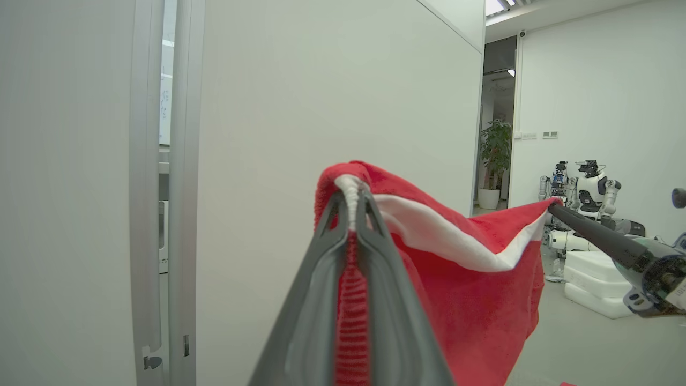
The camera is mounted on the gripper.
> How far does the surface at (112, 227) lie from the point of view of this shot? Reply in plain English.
I'd say 32.5 cm.
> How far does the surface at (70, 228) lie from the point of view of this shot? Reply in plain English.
I'd say 29.9 cm.
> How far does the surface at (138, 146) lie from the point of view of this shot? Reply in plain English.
I'd say 33.9 cm.
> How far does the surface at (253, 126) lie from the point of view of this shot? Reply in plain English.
I'd say 43.5 cm.
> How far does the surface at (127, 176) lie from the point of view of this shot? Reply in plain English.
I'd say 33.3 cm.
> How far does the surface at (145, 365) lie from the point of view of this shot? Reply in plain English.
I'd say 35.4 cm.
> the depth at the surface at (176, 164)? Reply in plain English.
It's 37.1 cm away.
